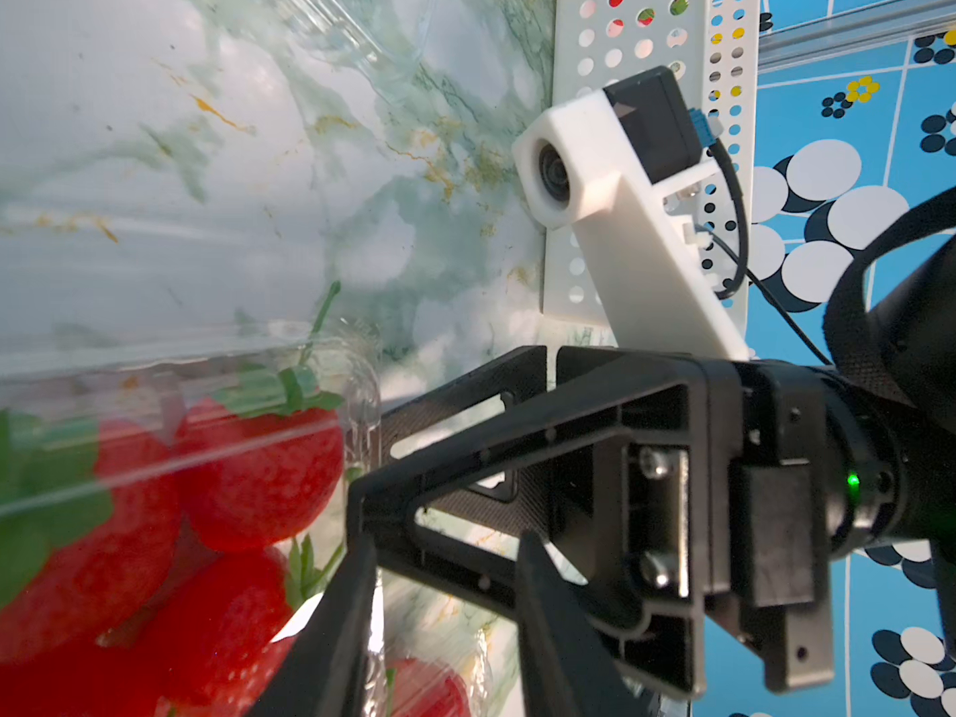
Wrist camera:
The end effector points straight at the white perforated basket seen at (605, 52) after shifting 9.0 centimetres right and 9.0 centimetres up.
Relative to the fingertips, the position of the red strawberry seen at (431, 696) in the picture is lower.
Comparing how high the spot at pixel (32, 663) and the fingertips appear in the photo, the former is lower.
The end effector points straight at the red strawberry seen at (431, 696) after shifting 0.2 centimetres left and 9.7 centimetres down.
